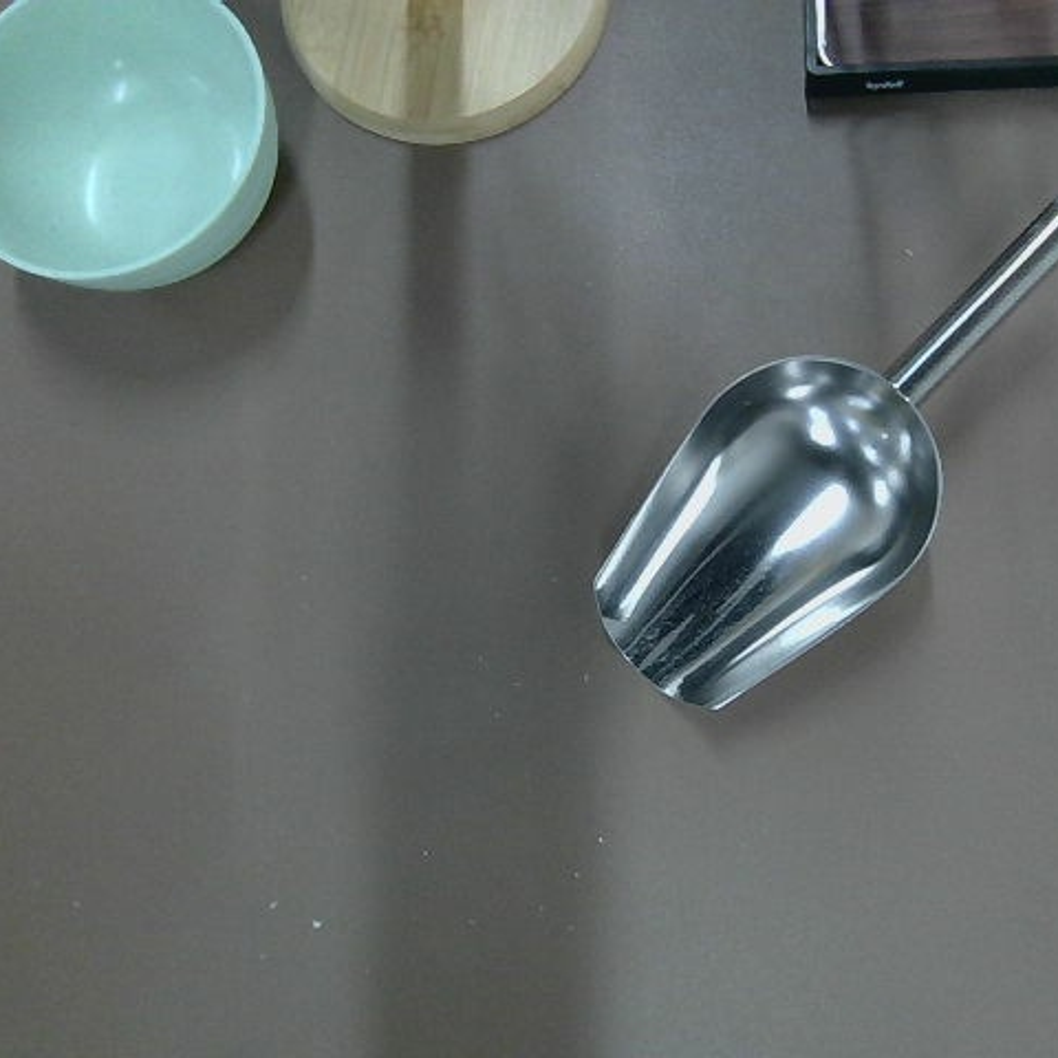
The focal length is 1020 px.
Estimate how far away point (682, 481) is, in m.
0.40
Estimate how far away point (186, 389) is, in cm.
44.0
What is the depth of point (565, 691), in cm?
41.1
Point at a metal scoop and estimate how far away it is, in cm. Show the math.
Position in the image: (794, 505)
Edges: (796, 358), (932, 532)
Size in pixels = sqrt((932 - 796)^2 + (532 - 358)^2) = 221 px
Actual size ≈ 8.2 cm
Depth = focal length * actual size / size in pixels = 1020 * 8.2 / 221 = 37.8 cm
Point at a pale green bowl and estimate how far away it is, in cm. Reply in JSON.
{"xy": [120, 133], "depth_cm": 44.7}
